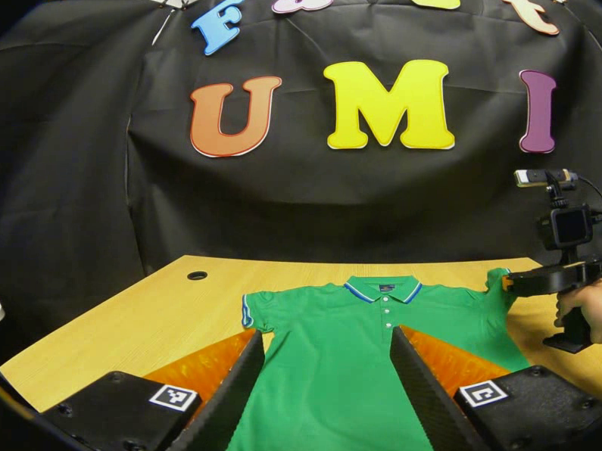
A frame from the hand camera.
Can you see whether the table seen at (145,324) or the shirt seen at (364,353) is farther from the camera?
The table, I'd say.
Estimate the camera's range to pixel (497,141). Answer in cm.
I'd say 43.7 cm.
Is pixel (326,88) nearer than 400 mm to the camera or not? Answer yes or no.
No.
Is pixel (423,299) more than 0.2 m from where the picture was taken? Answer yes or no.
Yes.
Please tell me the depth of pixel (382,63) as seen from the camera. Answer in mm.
The depth is 491 mm.
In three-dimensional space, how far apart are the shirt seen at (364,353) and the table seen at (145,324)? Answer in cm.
About 39.9 cm apart.
